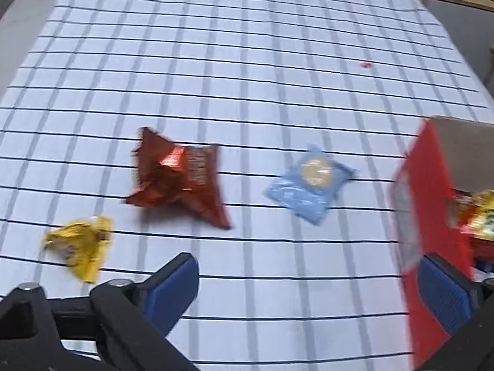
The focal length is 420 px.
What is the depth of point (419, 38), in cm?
71.3
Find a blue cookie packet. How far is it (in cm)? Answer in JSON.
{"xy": [308, 188], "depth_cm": 42.0}
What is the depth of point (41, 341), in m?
0.062
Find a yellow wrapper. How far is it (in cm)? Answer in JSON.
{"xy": [84, 242], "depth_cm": 31.0}
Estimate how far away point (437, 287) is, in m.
0.122
